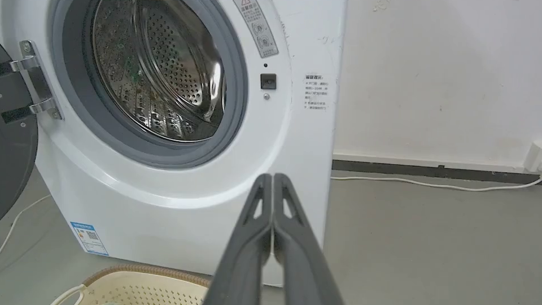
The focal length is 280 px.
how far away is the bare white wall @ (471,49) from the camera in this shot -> 30.1 in
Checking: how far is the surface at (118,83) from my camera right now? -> 22.9 in
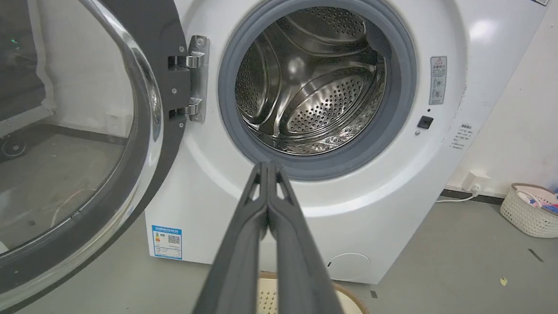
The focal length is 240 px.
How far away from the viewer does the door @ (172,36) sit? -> 11.6 in
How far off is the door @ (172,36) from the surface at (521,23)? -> 19.8 in
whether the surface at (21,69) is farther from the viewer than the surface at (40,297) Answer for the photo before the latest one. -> nope
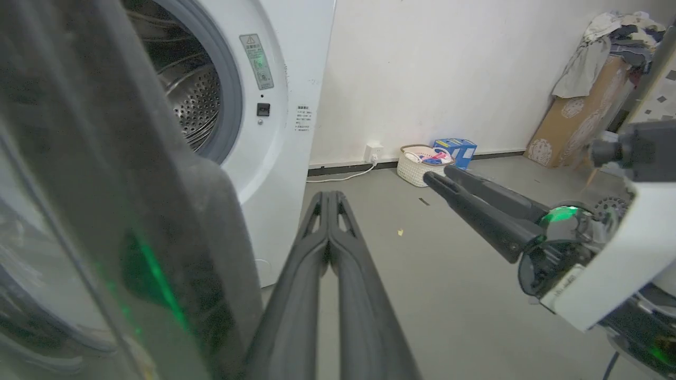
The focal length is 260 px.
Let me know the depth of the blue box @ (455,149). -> 58.4 in
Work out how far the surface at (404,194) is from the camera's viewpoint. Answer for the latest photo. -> 50.9 in
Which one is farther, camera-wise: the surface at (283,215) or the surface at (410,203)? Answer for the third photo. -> the surface at (410,203)
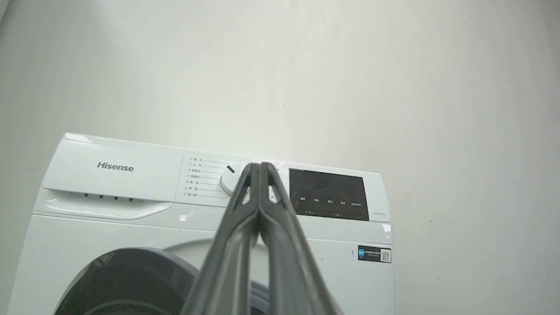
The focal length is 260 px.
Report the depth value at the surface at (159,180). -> 16.5 in
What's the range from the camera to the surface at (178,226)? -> 15.7 in
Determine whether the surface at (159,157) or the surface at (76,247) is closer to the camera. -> the surface at (76,247)
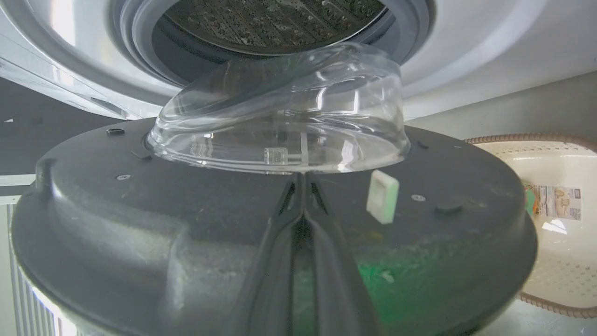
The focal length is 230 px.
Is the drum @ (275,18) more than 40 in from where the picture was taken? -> nope
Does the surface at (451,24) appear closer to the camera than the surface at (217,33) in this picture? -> yep
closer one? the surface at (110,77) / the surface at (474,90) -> the surface at (110,77)
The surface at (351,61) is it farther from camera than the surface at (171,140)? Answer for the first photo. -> yep
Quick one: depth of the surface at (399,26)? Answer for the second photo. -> 13.9 in
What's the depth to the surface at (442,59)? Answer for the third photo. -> 47.5 in
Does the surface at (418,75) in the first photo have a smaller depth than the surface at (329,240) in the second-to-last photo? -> nope
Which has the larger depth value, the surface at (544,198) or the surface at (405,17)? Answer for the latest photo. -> the surface at (544,198)
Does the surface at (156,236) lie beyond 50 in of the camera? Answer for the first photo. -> nope
